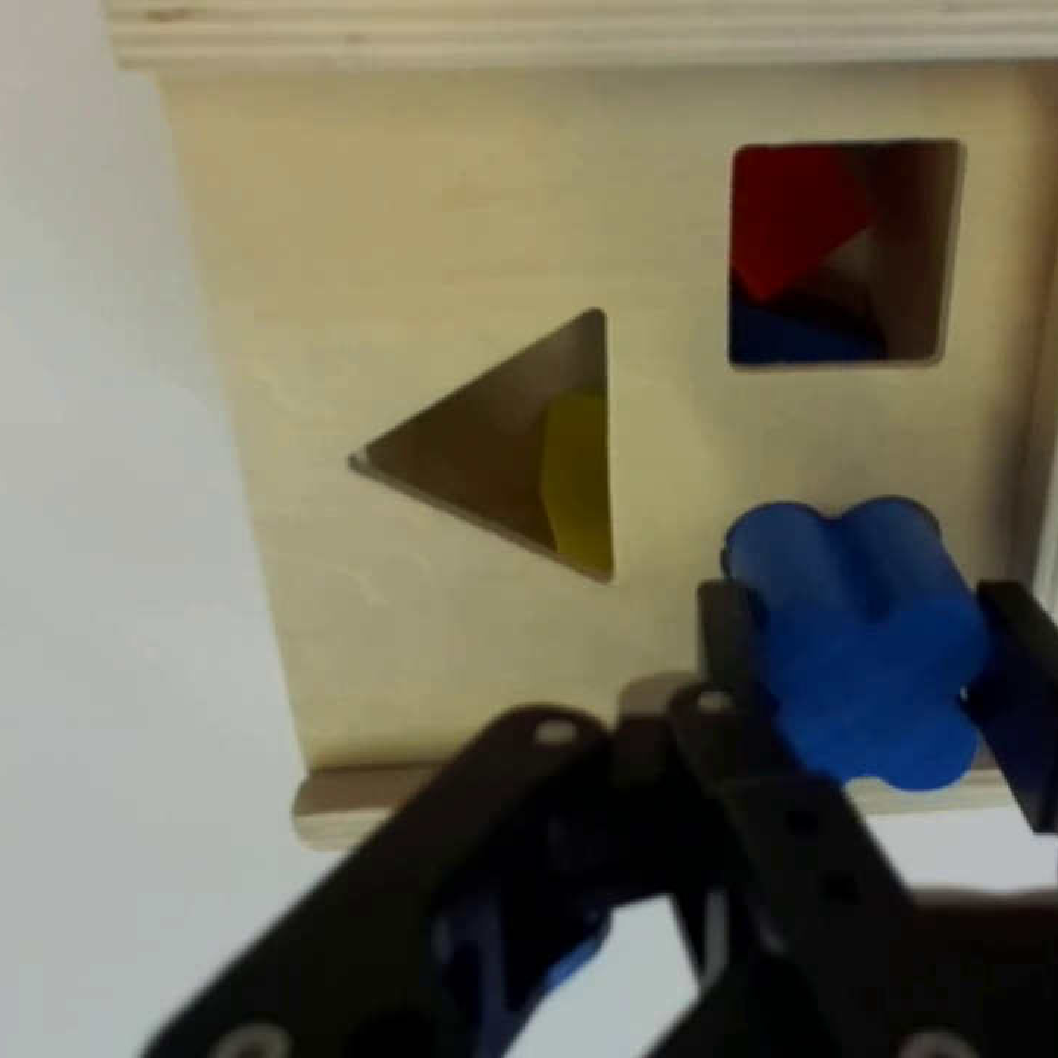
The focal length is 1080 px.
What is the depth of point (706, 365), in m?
0.168
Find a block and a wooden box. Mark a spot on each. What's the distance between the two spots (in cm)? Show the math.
Block: pixel (858, 645), depth ~ 15.4 cm
Wooden box: pixel (418, 191), depth ~ 15.1 cm
Gap across the image ~ 8.9 cm
Depth gap = 15.4 - 15.1 = 0.3 cm
Total distance = sqrt(gap across the image**2 + depth gap**2) = sqrt(8.9**2 + 0.3**2) = 8.9 cm
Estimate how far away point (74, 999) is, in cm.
39.9
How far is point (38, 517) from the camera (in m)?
0.308
